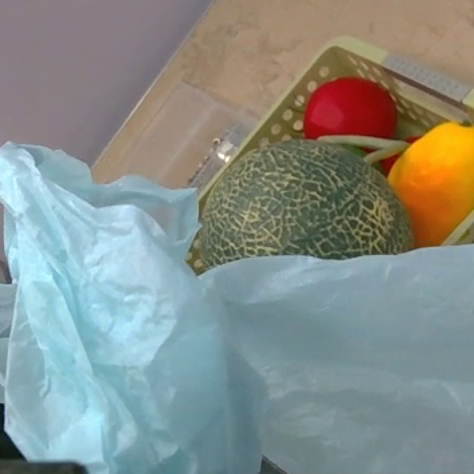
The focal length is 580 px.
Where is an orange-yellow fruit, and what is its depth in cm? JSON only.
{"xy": [446, 168], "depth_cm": 33.1}
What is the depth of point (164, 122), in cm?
73.7
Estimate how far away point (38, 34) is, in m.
0.758
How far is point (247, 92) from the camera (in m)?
0.648
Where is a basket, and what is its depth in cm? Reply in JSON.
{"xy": [434, 100], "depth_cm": 40.3}
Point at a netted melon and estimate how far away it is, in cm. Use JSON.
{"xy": [301, 200], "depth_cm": 28.6}
